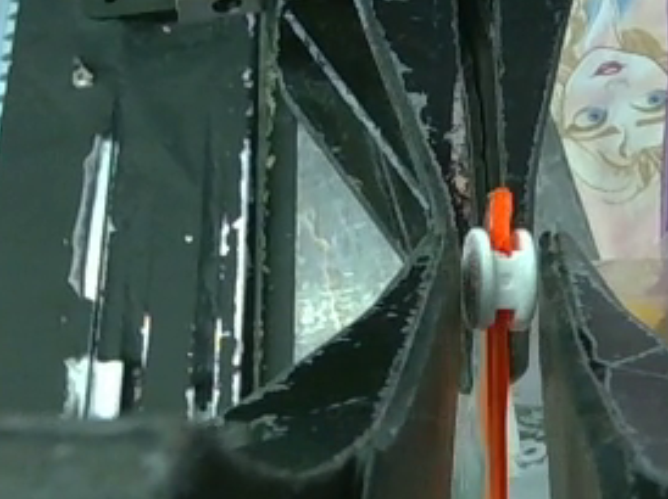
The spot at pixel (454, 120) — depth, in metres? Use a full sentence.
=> Along the camera's viewing axis, the spot at pixel (454, 120) is 0.154 m out.
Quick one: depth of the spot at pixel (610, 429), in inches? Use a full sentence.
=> From the lens, the spot at pixel (610, 429) is about 2.9 in away.
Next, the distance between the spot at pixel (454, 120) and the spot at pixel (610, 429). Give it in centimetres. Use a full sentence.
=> The distance separating the spot at pixel (454, 120) and the spot at pixel (610, 429) is roughly 8.8 cm.
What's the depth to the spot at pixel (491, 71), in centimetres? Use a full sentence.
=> The distance between the lens and the spot at pixel (491, 71) is 15.3 cm.
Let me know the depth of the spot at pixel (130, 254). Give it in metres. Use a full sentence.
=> The spot at pixel (130, 254) sits 0.415 m from the camera.
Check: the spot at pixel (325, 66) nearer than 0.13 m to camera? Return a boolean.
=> False
